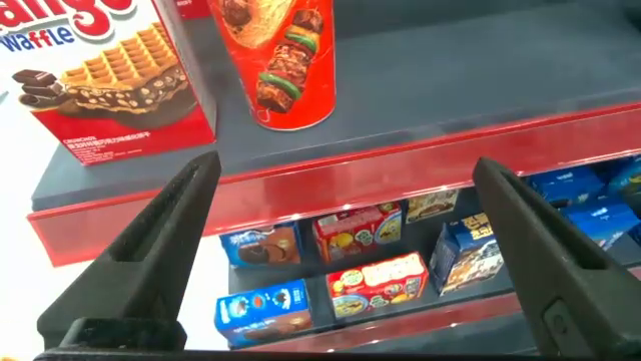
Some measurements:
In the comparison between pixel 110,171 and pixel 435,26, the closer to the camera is pixel 110,171.
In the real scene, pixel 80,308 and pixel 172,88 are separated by 6.2 inches, point to point.
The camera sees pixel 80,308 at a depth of 2.7 inches.
